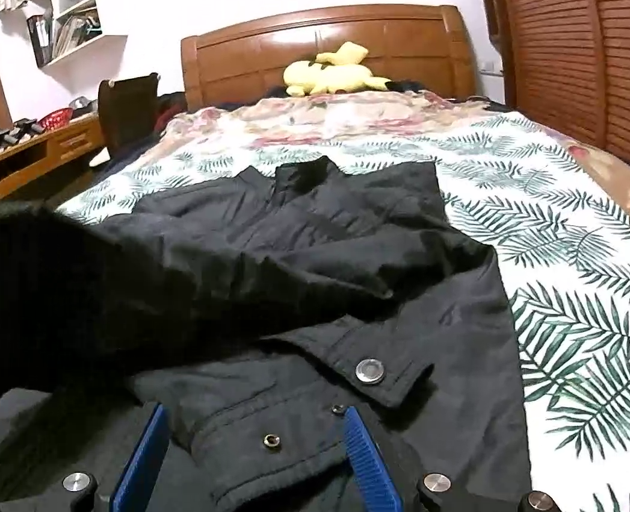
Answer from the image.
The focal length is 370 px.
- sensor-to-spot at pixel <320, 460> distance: 5.7 inches.
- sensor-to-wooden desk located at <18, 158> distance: 48.9 inches.
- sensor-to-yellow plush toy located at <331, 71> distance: 57.1 inches.
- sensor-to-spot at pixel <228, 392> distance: 7.1 inches.
